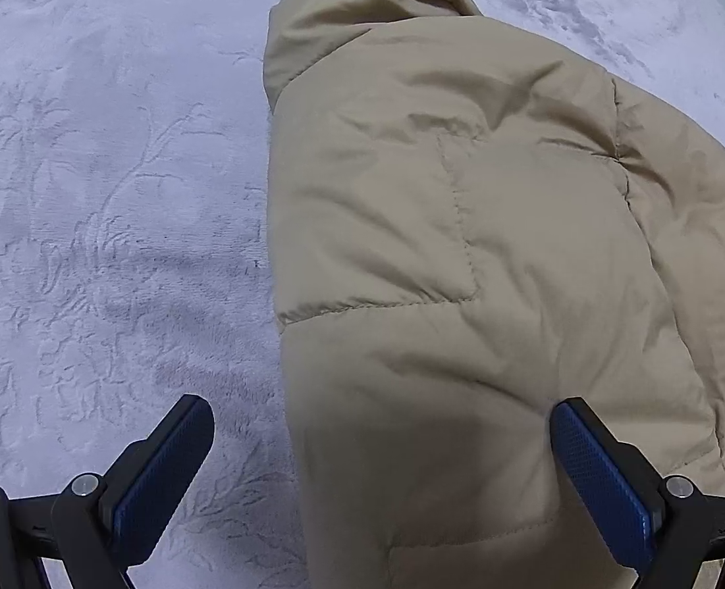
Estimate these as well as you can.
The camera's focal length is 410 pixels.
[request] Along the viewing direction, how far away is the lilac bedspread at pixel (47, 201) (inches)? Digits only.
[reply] 7.2
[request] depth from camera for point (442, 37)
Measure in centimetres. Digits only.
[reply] 13.3
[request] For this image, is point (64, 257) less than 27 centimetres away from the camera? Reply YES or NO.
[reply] YES.
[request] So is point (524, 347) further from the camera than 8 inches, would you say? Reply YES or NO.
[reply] NO.
